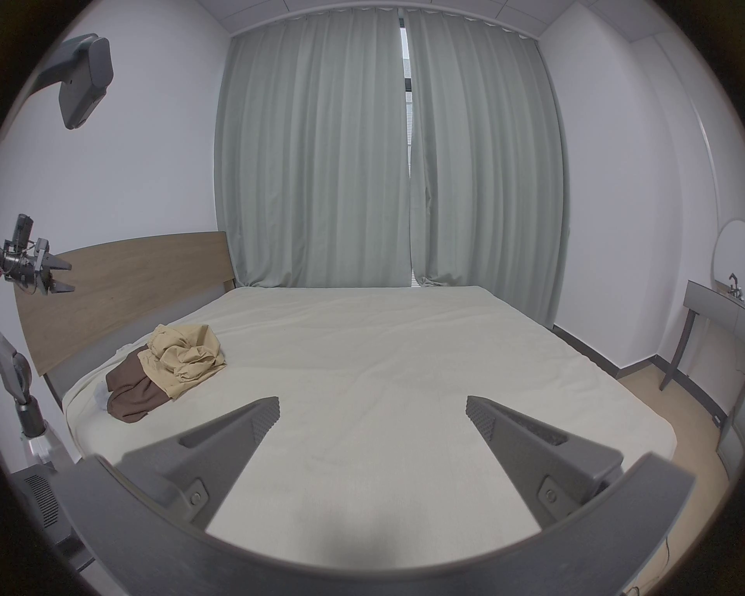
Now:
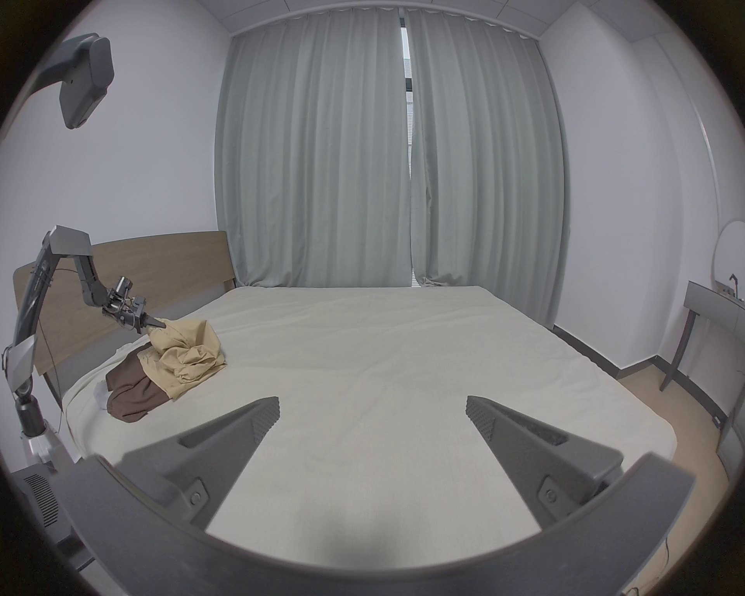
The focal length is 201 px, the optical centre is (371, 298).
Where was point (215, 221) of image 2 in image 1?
[214, 222]
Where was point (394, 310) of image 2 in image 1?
[394, 311]
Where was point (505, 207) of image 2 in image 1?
[504, 207]
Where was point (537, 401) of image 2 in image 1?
[537, 401]
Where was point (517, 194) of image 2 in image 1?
[516, 195]
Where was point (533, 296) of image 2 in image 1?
[533, 296]
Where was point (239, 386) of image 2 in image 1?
[239, 386]
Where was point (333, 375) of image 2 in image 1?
[333, 375]
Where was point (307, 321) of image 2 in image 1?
[306, 321]
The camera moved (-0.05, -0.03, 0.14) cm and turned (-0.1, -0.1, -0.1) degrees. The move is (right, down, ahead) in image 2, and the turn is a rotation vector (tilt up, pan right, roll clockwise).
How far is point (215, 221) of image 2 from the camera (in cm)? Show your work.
Same point in image 1: (214, 222)
Lens distortion: too large to triangulate
Depth ~ 130.8 cm
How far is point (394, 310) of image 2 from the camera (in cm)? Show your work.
Same point in image 1: (394, 311)
Lens distortion: small
Corrected for the turn = (394, 311) rotated by (0.1, 0.1, 0.1) degrees = (394, 311)
Parallax in y = 311 - 310 = 1 px, too small to triangulate
Depth ~ 99.2 cm
